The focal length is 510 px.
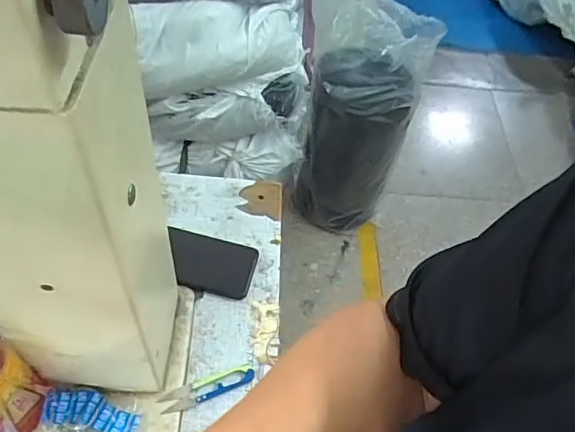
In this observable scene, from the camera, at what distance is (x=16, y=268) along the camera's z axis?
400 millimetres

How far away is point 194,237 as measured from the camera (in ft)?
2.508

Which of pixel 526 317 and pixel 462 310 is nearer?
pixel 526 317

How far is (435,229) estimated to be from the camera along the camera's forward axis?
5.837ft

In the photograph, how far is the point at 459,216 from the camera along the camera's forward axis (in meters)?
1.829

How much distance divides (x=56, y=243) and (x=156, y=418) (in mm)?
321

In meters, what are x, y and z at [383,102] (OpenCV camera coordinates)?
(0.229, -0.271, 1.230)

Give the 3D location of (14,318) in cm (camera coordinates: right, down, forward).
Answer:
(-25.4, 9.5, 47.3)

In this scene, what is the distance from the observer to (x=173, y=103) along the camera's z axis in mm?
1308

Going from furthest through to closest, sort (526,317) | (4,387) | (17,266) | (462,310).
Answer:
(4,387), (17,266), (462,310), (526,317)

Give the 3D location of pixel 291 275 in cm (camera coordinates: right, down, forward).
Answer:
(1.4, 18.7, 160.2)

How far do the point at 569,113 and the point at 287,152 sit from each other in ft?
4.059

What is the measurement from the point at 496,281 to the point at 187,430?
463mm

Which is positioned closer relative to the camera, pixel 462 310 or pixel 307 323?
pixel 462 310

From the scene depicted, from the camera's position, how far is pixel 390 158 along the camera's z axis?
141.9cm

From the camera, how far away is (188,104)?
4.308 ft

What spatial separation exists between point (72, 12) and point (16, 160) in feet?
0.350

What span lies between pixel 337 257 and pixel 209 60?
29.78 inches

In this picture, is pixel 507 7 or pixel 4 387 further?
pixel 507 7

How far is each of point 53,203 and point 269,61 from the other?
95.0 centimetres

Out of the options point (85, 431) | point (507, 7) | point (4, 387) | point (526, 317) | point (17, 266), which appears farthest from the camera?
point (507, 7)

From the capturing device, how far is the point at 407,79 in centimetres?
117.9

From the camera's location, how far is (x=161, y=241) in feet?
2.189
